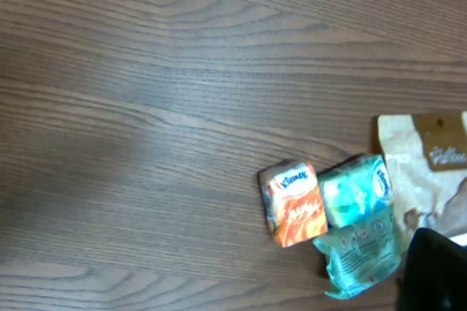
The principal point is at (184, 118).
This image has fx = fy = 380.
[request] Express the location of the orange packet relative to the camera as a 3D vector in cm, with the axes being x right, y down, z forward.
[reply] 10.1, 6.1, 36.2
